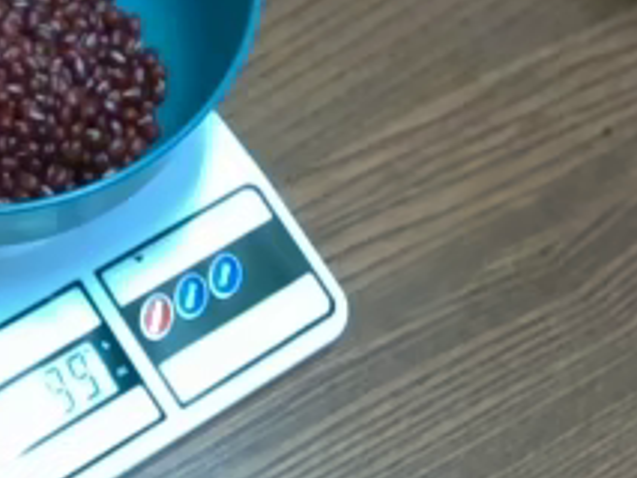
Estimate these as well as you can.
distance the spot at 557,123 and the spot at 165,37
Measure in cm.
17.0 cm
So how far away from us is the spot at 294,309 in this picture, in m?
0.346 m
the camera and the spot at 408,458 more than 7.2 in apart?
Yes
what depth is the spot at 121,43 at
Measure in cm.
33.6 cm
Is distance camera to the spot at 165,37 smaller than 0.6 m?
Yes
